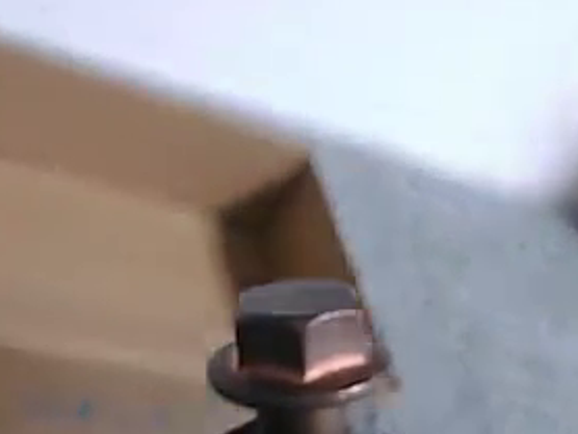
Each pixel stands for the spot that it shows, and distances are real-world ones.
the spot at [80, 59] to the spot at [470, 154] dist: 10.9 inches
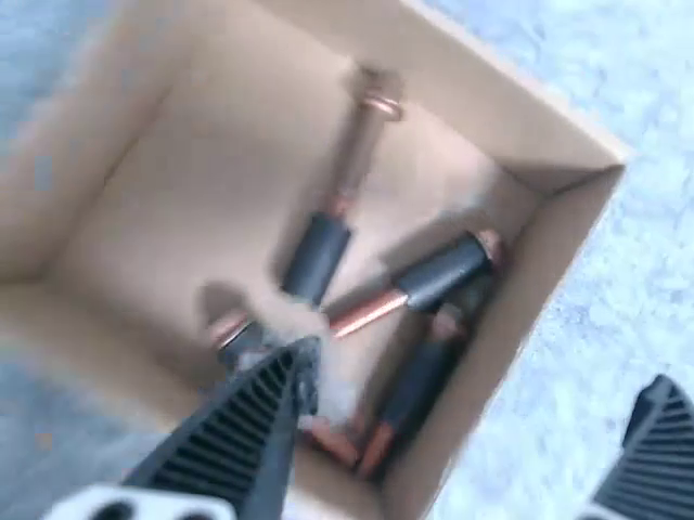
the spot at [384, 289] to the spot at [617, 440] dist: 5.0 inches
